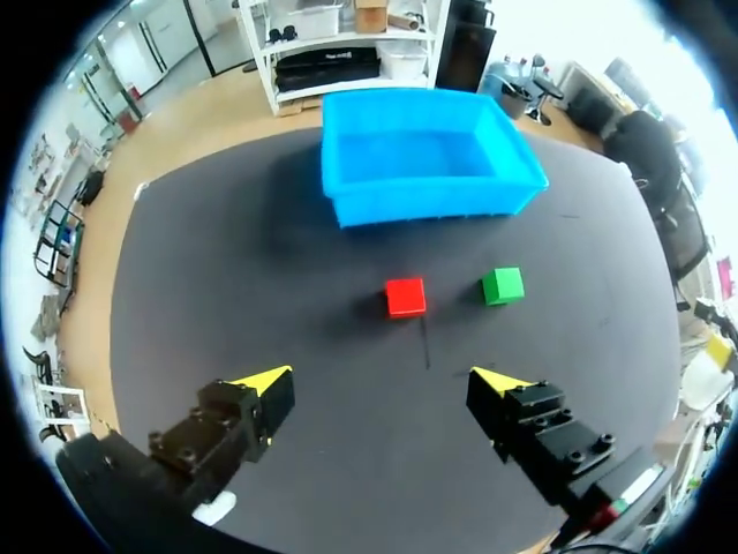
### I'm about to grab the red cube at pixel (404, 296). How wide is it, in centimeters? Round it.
3 centimeters

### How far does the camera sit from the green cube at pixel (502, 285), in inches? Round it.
8 inches

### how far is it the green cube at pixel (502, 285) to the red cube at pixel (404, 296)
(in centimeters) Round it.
9 centimeters

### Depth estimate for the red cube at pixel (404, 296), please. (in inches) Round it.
8 inches

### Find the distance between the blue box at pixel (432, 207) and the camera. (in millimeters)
230 millimeters

